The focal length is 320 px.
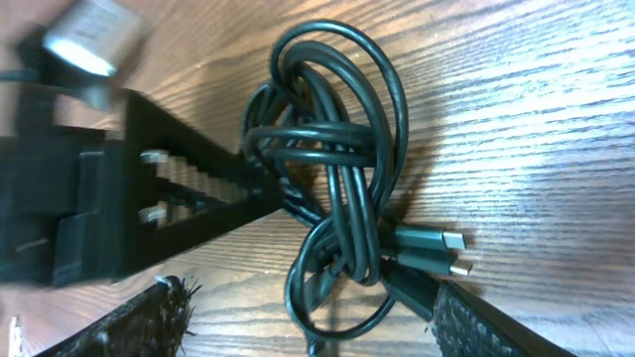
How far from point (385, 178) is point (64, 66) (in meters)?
0.137

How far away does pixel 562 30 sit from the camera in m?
0.118

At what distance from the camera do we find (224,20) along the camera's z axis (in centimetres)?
23.7

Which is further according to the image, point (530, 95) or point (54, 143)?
point (530, 95)

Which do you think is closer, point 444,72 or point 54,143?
point 54,143

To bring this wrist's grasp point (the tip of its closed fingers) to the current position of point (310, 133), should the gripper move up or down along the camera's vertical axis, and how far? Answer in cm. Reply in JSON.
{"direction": "up", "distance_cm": 5.1}

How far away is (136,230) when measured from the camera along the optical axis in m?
0.104

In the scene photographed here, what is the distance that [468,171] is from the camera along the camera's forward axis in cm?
13.8

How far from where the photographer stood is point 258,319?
21.7cm

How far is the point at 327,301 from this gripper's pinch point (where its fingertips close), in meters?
0.095

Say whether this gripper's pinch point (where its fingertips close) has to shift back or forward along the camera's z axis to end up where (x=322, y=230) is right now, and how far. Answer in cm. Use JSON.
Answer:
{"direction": "forward", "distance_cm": 5.6}

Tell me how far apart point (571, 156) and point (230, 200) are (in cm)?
13.4

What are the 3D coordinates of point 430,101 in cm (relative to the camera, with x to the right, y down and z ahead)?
(5.3, -3.5, 14.8)

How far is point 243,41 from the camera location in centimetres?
22.4

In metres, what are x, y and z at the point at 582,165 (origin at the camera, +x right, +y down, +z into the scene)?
(0.097, -0.004, 0.115)

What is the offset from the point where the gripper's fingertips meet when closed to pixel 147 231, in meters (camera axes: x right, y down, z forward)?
(-0.056, -0.016, 0.013)

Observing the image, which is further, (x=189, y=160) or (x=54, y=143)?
(x=189, y=160)

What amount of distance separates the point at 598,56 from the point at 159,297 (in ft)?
0.522

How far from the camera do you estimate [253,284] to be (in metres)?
0.220

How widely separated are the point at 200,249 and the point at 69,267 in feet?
0.534

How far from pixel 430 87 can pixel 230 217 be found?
10.7cm

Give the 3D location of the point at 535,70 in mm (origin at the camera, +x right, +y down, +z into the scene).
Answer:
(85, -41, 124)

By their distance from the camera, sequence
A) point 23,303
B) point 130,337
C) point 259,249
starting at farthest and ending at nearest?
point 23,303 > point 259,249 > point 130,337

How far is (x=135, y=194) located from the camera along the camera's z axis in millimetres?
107

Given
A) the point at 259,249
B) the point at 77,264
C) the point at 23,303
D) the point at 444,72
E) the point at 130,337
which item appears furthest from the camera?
the point at 23,303

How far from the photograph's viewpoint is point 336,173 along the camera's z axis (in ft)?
0.427

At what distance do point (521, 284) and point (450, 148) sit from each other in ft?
0.201
